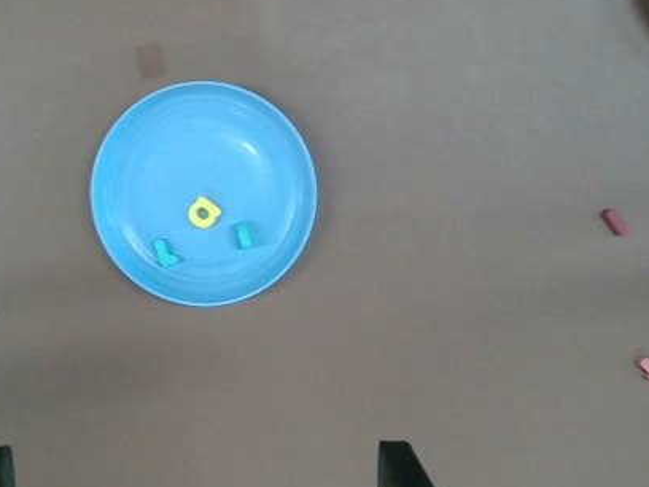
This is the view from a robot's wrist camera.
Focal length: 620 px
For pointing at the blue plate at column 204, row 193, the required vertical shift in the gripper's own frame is up.
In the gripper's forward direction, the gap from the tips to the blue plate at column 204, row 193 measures 0.399 m.
